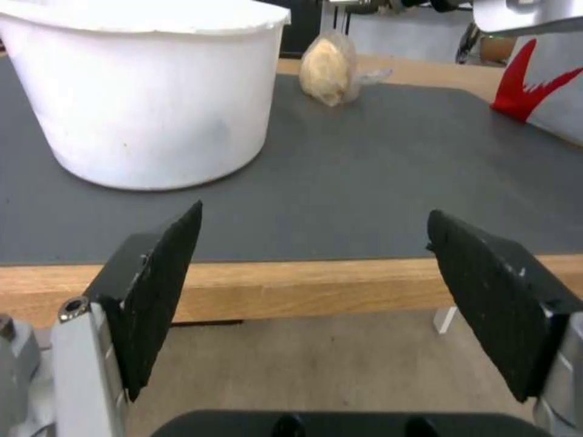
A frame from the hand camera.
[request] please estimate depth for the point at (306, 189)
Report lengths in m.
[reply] Estimated at 0.252 meters.
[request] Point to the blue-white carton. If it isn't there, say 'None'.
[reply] None
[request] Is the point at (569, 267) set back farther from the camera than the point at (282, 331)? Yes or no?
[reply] no
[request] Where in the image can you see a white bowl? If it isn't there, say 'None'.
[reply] (145, 91)
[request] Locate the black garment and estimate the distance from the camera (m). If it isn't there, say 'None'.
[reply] None
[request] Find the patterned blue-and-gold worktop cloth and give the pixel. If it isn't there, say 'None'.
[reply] None
